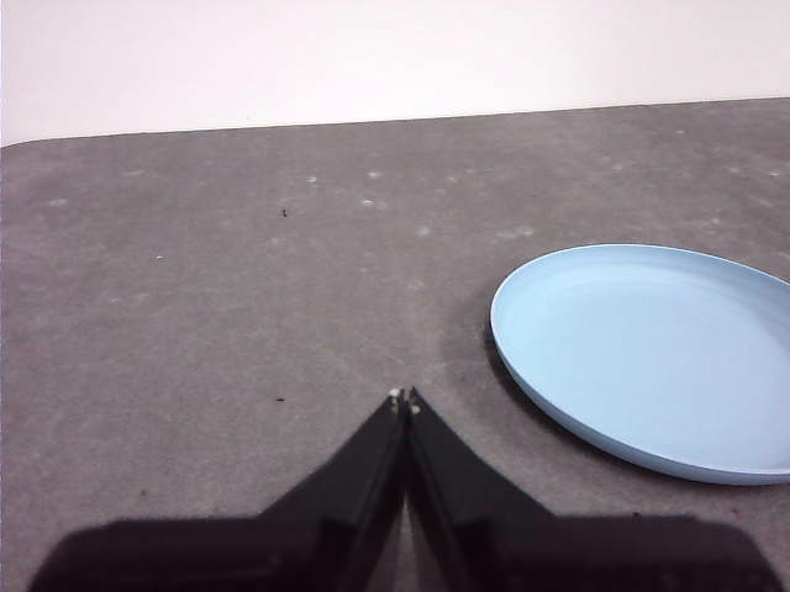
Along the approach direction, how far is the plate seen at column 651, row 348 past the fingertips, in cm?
Approximately 18.7 cm.

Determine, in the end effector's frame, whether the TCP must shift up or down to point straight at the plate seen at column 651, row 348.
Go down.

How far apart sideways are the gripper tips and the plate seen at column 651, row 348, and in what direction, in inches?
5.8 in to the right, roughly.

